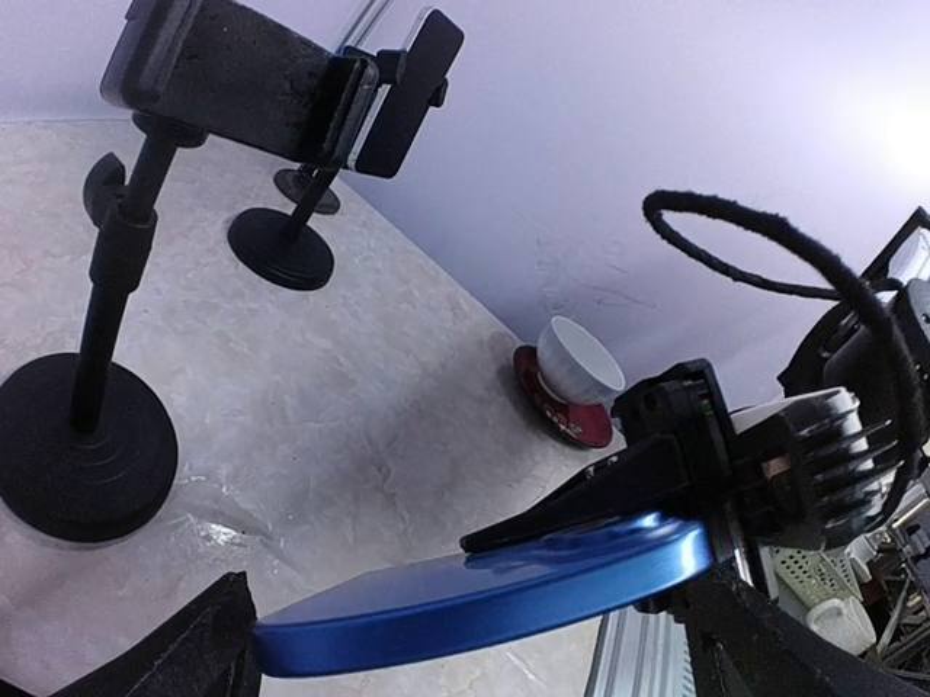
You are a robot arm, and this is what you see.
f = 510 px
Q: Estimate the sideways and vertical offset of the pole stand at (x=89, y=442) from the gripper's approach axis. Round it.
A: left by 0.19 meters; down by 0.04 meters
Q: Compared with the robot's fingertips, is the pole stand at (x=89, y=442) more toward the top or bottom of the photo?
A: top
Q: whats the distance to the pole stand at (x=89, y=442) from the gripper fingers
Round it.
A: 0.22 meters
